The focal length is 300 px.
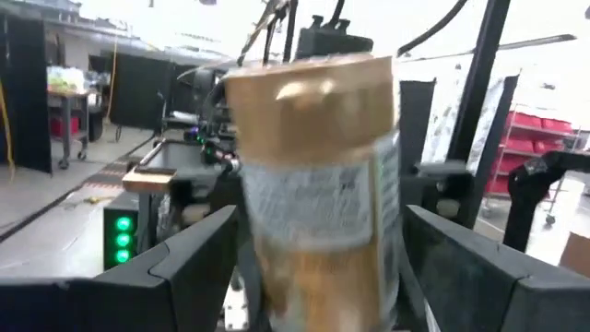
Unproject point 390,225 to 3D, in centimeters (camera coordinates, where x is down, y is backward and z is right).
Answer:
(1.6, -8.6, 2.7)

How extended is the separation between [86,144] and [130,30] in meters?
2.02

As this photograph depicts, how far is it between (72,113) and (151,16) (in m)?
2.01

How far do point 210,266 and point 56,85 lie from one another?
16.943 ft

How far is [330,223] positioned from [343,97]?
0.03m

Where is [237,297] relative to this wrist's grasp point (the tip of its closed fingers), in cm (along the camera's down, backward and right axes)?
(28.7, -59.7, -15.2)

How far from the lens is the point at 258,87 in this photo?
0.07 metres

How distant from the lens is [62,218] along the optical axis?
105.95 inches

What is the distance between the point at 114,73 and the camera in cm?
518.8

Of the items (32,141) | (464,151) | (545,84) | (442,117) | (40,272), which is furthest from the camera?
(545,84)

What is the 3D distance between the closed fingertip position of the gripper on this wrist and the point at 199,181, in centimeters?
9.6

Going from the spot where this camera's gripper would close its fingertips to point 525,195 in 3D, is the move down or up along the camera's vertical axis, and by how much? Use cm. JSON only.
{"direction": "down", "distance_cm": 6.8}

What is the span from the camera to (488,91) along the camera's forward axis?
2.013 ft

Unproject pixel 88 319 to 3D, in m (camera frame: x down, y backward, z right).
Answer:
(0.019, -0.038, -0.027)

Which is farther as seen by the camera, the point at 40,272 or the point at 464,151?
the point at 40,272

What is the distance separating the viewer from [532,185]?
0.94 meters

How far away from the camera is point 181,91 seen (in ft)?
10.12

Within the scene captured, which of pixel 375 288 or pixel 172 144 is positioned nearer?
pixel 375 288

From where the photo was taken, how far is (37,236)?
235.0cm

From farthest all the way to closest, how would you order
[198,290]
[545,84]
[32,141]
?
[545,84]
[32,141]
[198,290]

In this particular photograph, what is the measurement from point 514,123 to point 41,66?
6091 millimetres

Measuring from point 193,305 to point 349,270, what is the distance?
0.04 meters

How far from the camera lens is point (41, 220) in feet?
8.49

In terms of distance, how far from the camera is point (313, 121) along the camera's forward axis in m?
0.07

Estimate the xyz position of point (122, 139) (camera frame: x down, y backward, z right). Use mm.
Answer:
(-552, -5663, -3338)

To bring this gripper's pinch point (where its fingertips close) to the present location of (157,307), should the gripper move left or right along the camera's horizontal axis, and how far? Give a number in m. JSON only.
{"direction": "left", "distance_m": 0.035}

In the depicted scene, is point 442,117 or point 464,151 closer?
point 464,151
